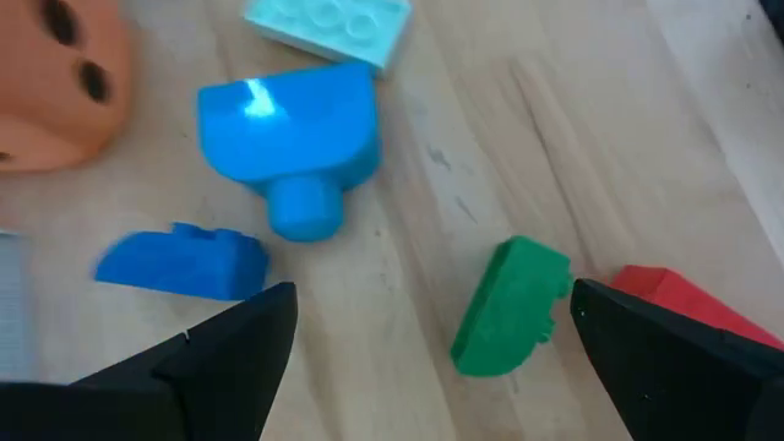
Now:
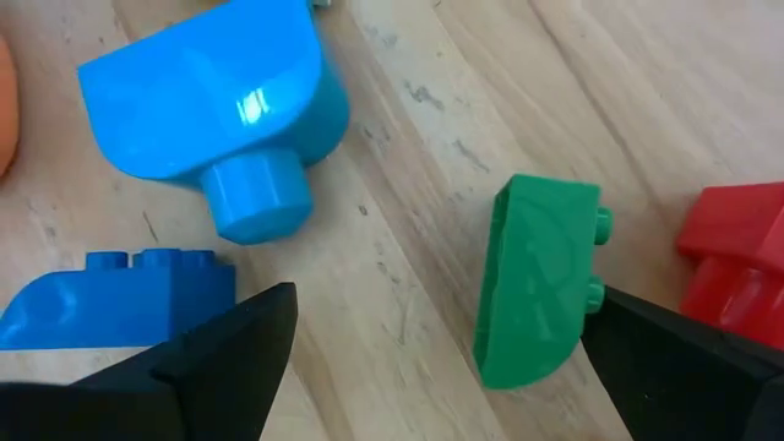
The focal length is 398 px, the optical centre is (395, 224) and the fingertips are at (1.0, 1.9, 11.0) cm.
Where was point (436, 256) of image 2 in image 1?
[426, 277]
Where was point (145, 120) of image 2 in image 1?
[241, 138]
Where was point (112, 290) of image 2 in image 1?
[186, 253]
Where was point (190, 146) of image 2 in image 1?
[268, 163]
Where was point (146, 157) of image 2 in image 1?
[239, 164]
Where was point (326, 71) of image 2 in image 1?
[376, 132]
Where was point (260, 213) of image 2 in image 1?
[307, 220]
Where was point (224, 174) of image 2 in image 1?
[287, 187]
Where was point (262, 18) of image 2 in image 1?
[340, 87]
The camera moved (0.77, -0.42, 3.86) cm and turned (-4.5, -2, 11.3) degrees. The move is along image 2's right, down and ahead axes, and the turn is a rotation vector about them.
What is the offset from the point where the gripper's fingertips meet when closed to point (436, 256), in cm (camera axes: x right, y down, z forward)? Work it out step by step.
Same point in image 1: (426, 277)
Lens distortion: small
Without the rotation = (426, 277) rotated by (4.5, 2, -11.3) degrees = (446, 237)
Parallax in y = 237 - 256 = -19 px
Pixels from centre = 237 - 224 = 13 px
Depth = (focal length * move down - pixels from centre * move ahead) / parallax = (398 * (-0.42) - 13 * 3.86) / (-19) = (-167.16 - 50.18) / (-19) = -217.34 / (-19) = 11.4 cm
Right of the camera = (x - centre x) * depth / focal length = (436 - 395) * 11.4 / 398 = 1.2 cm
Down from the camera = (y - centre y) * depth / focal length = (256 - 224) * 11.4 / 398 = 0.9 cm
From the fingertips = (right, down, depth) - fingertips = (1.2, 0.9, 11.4) - (1.0, 1.9, 11.0) = (0.2, -1.0, 0.4) cm
Between the fingers? maybe
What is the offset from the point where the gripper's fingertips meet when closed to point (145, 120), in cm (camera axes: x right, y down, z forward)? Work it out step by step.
Same point in image 1: (241, 138)
Lens distortion: small
Without the rotation = (241, 138) rotated by (4.5, 2, -11.3) degrees = (237, 137)
Parallax in x = 237 - 145 = 92 px
Pixels from centre = 237 - 395 = -158 px
Depth = (focal length * move right - pixels from centre * move ahead) / parallax = (398 * 0.77 - (-158) * 3.86) / 92 = (306.46 - (-609.88)) / 92 = 916.34 / 92 = 10.0 cm
Right of the camera = (x - centre x) * depth / focal length = (145 - 395) * 10.0 / 398 = -6.3 cm
Down from the camera = (y - centre y) * depth / focal length = (120 - 224) * 10.0 / 398 = -2.6 cm
From the fingertips = (right, down, depth) - fingertips = (-6.3, -2.6, 10.0) - (1.0, 1.9, 11.0) = (-7.3, -4.5, -1.0) cm
Between the fingers? no
